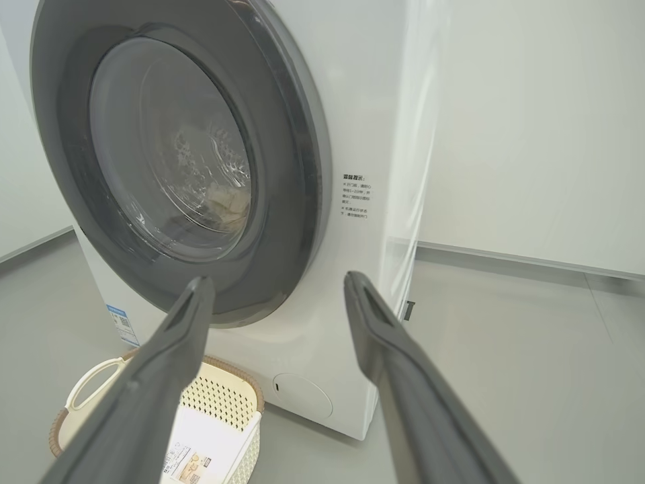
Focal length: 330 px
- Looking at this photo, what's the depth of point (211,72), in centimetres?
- ~32.2 centimetres
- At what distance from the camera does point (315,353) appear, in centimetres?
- ~48.6 centimetres
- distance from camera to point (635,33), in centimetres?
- ~70.1 centimetres
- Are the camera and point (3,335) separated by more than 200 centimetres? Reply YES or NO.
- NO
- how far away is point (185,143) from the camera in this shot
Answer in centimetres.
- ~47.4 centimetres
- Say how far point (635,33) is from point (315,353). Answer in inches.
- ~34.5 inches
